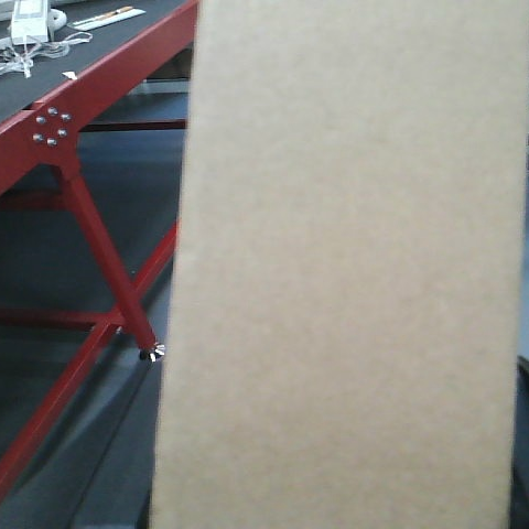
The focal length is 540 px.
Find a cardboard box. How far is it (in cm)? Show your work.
Location: (351, 266)
Opposite edges: (177, 256), (520, 273)
Size in pixels = sqrt((520 - 177)^2 + (273 - 256)^2) = 343 px
Real size ≈ 4.8 cm
Distance from the camera = focal length * real size / size in pixels = 540 * 4.8 / 343 = 7.6 cm
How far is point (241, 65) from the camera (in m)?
0.080
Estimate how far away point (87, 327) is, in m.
1.462
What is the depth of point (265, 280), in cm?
7.7
